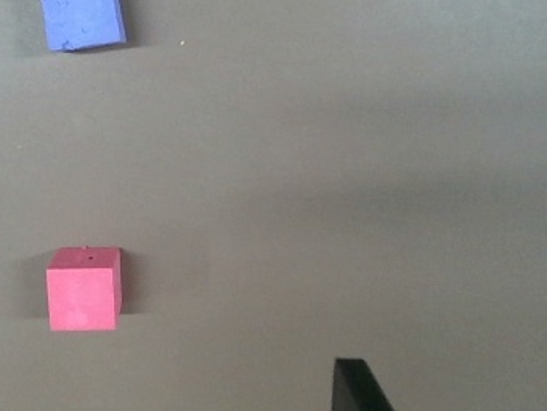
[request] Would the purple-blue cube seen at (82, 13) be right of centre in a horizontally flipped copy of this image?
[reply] yes
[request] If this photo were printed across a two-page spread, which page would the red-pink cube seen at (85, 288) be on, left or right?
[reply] left
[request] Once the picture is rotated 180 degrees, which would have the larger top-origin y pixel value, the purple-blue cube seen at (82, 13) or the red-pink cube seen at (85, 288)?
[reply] the purple-blue cube
